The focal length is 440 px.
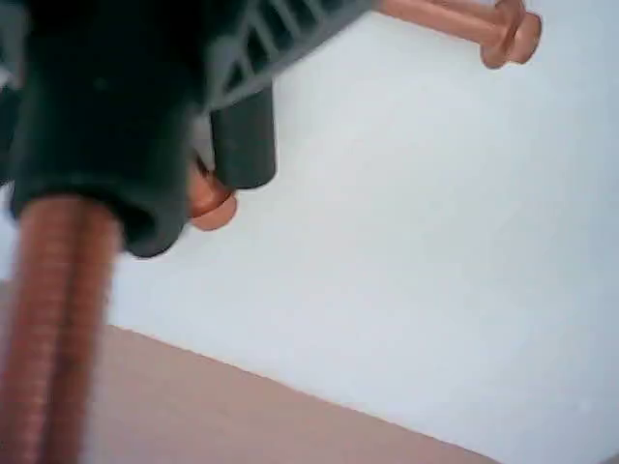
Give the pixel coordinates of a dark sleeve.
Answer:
(98,127)

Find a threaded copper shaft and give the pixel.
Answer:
[53,330]

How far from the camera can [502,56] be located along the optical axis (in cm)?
10.5

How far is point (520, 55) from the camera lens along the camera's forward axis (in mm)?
105

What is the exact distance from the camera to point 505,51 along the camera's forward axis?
106 mm
